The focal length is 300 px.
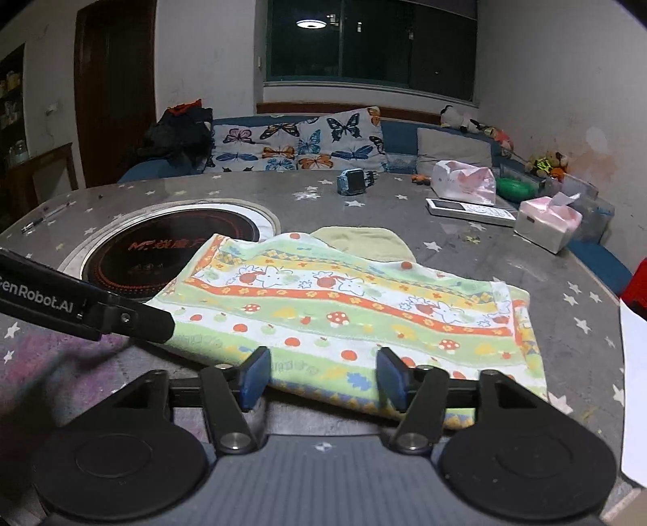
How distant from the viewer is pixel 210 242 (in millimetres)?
285

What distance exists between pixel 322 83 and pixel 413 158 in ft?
3.500

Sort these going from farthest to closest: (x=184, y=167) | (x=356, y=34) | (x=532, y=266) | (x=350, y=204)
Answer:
(x=356, y=34) > (x=184, y=167) > (x=350, y=204) > (x=532, y=266)

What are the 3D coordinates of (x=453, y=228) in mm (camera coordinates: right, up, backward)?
(184, 74, -394)

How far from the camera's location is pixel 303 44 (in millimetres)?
2080

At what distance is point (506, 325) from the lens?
0.197 metres

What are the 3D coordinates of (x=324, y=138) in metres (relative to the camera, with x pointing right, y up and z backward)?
(0.003, 0.902, -1.765)

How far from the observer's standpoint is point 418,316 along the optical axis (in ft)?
0.682

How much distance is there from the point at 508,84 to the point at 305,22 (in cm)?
184.5

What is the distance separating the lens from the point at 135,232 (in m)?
0.369

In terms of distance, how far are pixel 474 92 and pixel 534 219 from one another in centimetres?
291.0

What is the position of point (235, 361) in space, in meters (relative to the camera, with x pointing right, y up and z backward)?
(-0.054, -0.049, -0.173)

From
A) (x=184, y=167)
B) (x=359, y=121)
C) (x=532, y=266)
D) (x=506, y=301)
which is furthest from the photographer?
(x=359, y=121)

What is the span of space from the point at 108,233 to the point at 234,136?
64.27 inches

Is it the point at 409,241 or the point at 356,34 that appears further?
the point at 356,34

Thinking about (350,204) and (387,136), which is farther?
(387,136)

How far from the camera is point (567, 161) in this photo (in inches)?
52.63

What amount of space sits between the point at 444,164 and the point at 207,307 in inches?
19.75

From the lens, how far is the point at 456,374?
0.162m

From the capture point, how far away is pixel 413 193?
522mm

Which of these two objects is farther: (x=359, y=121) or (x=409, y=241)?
(x=359, y=121)

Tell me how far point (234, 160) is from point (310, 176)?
134.6 cm

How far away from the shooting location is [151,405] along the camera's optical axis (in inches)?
2.51
